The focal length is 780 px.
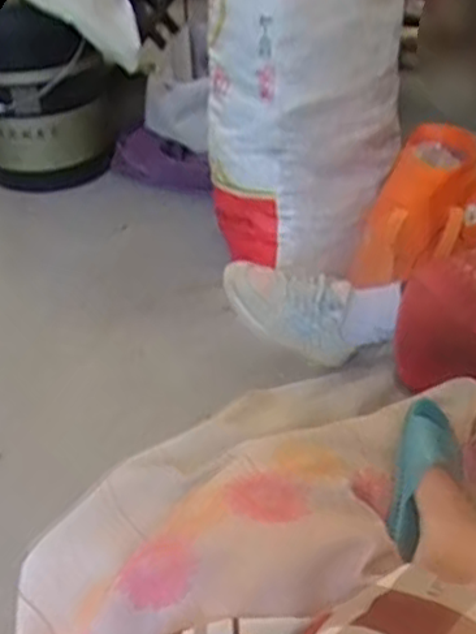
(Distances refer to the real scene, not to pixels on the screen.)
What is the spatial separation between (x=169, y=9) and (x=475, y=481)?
148.0 centimetres

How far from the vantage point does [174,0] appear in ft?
6.301

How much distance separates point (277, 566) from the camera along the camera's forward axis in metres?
0.778

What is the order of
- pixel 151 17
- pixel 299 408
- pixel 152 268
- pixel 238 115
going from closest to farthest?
pixel 299 408, pixel 238 115, pixel 152 268, pixel 151 17

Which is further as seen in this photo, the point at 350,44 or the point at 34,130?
the point at 34,130

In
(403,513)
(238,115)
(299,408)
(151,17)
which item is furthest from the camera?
(151,17)

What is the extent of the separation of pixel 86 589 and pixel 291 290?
1.558 feet

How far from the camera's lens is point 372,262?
1159 millimetres

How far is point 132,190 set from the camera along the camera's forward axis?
1.594 meters

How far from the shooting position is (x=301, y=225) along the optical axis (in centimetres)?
125.3

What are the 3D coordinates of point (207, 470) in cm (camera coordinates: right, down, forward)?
(-3.5, 17.8, 89.0)

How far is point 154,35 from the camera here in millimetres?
1943

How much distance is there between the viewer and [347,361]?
109.0 centimetres

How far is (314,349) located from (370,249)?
180mm

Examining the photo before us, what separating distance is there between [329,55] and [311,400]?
0.497 metres

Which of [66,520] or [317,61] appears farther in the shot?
[317,61]

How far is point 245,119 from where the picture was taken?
1210 millimetres

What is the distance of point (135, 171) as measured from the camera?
1596 millimetres

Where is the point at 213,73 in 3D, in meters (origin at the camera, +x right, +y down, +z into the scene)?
(-0.037, -0.378, 1.252)

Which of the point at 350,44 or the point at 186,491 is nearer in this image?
the point at 186,491

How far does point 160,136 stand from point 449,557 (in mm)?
1020

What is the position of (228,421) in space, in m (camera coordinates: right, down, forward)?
(-0.013, 0.140, 1.038)

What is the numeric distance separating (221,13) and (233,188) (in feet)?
0.848
